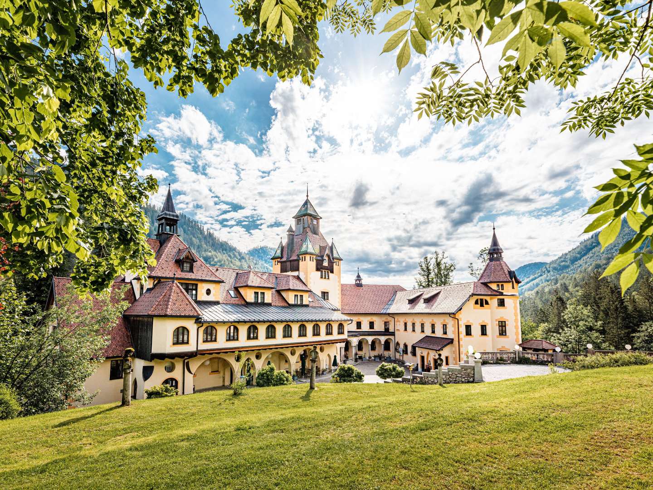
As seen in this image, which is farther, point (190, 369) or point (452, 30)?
point (190, 369)

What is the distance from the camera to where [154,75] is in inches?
208

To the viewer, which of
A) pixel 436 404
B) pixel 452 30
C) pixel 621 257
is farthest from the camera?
pixel 436 404

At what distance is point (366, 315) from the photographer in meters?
37.7

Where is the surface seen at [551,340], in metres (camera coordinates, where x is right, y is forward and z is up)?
(30.77, 39.28, -13.07)

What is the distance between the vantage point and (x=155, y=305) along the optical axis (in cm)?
1677

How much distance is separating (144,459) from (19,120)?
7.10 meters

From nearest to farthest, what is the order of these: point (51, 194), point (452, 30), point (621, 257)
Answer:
point (621, 257), point (452, 30), point (51, 194)

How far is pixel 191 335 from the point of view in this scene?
17.5 meters

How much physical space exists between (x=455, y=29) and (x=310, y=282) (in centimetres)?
3239

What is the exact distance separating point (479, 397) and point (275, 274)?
835 inches

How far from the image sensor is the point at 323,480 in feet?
17.9

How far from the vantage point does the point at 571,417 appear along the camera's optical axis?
775 cm

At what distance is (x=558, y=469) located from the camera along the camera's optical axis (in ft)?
17.8

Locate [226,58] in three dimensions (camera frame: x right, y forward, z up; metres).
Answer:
(-1.70, 4.85, 3.15)

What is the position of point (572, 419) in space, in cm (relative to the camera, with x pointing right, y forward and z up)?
(647, 755, -460)

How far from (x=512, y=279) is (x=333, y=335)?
18384 mm

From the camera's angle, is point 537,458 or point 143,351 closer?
point 537,458

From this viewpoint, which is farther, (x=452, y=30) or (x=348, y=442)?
(x=348, y=442)

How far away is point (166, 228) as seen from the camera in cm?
2344

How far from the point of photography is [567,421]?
7.48 metres

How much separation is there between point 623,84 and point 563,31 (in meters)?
4.57

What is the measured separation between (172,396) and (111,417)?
483cm
